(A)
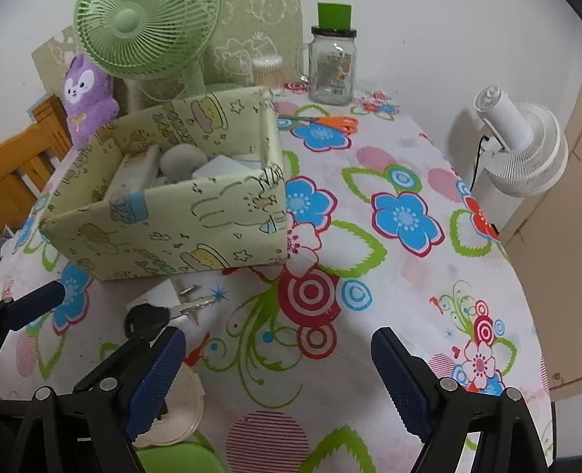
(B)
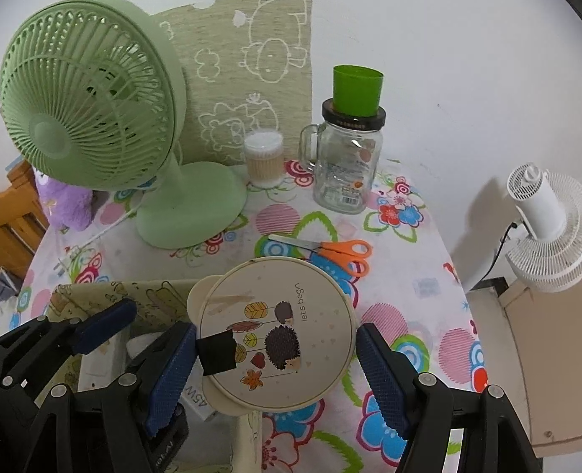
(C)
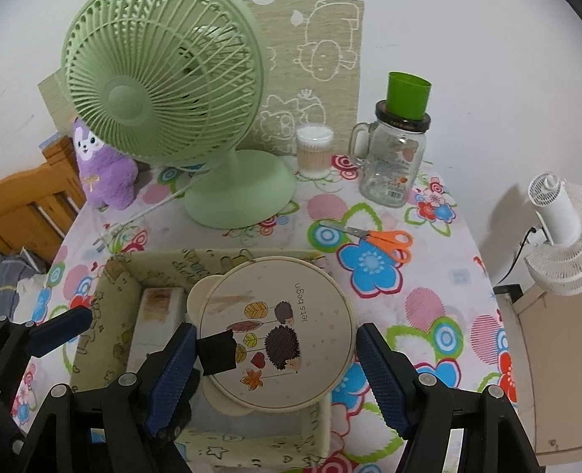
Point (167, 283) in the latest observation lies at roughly 225 mm from the camera.
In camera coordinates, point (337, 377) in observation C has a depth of 99 mm.
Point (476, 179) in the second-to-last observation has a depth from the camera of 494 mm.
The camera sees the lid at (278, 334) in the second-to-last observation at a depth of 108 mm.
